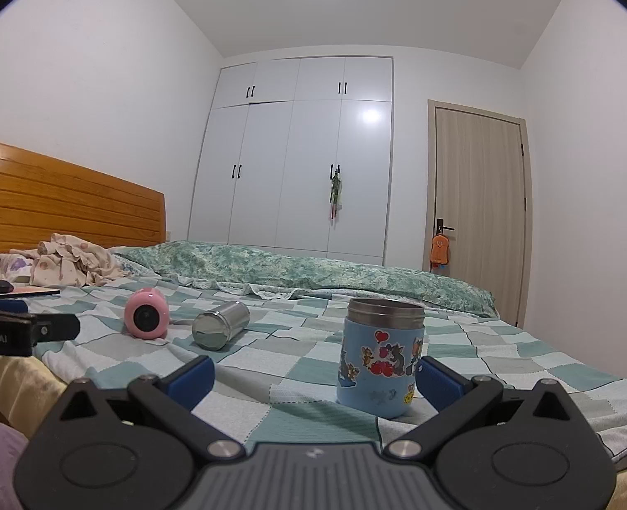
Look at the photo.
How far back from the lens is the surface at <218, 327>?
44 centimetres
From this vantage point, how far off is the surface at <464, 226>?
211 centimetres
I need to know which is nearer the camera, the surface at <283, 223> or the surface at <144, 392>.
The surface at <144, 392>
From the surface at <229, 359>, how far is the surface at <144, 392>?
35 centimetres
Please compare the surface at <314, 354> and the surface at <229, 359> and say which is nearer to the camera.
The surface at <229, 359>
